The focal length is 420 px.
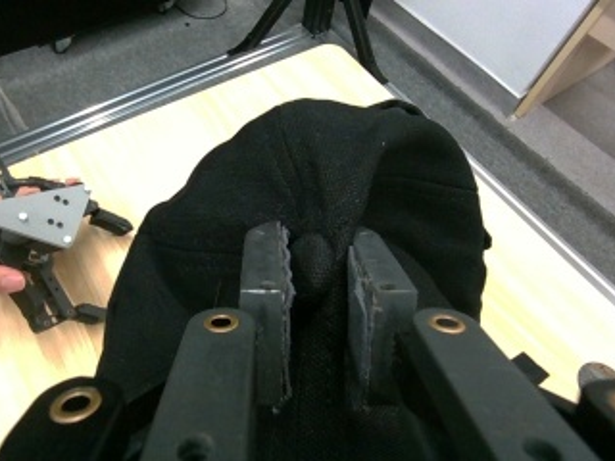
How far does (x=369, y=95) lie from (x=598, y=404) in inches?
23.07

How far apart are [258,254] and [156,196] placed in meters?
0.413

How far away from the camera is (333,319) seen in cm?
9.9

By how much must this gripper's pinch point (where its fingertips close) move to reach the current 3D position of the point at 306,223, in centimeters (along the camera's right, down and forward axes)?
(0.0, -1.0, 0.4)

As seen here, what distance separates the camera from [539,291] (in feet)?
1.554

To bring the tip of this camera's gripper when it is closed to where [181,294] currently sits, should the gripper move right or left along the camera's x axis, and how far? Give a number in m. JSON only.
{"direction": "left", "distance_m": 0.043}

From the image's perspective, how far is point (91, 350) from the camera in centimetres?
37.7

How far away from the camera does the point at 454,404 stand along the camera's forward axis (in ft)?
0.186

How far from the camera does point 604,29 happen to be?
3.988ft

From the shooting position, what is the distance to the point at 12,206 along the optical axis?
0.936 feet

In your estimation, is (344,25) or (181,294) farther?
(344,25)

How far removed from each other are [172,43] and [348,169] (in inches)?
65.15

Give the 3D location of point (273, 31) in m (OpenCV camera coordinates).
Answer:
(-0.131, -0.758, 1.582)

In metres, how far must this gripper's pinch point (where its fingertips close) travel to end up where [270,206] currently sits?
0.023

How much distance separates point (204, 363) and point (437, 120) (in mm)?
1533

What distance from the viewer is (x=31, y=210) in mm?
296

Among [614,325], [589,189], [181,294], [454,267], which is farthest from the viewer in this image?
[589,189]

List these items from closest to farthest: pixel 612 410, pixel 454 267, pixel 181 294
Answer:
pixel 612 410 < pixel 181 294 < pixel 454 267

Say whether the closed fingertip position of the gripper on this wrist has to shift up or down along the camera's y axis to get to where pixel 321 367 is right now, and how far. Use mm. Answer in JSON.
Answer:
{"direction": "down", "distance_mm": 23}

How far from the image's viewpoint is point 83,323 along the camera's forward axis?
38.9cm

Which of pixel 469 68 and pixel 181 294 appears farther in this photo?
pixel 469 68

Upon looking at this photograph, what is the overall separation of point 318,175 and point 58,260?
400 mm

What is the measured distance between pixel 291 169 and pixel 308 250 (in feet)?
0.115

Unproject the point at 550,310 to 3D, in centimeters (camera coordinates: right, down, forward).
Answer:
(25.6, 8.5, 46.3)

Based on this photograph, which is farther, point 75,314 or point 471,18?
point 471,18

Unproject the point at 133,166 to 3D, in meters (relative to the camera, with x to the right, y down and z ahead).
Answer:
(-0.211, -0.078, 0.487)

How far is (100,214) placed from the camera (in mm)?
407
